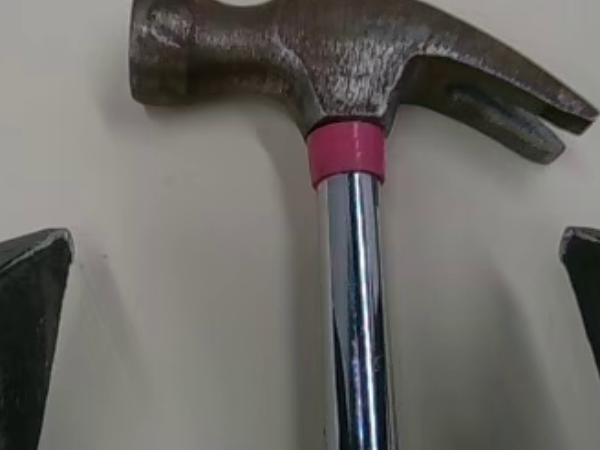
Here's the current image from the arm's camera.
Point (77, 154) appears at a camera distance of 4.6 inches.
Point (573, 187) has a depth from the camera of 4.9 inches.
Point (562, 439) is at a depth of 4.3 inches.
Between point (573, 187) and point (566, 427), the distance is 1.6 inches.
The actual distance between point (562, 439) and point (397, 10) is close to 2.8 inches.
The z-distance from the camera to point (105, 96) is 4.8 inches.
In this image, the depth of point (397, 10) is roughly 4.6 inches.
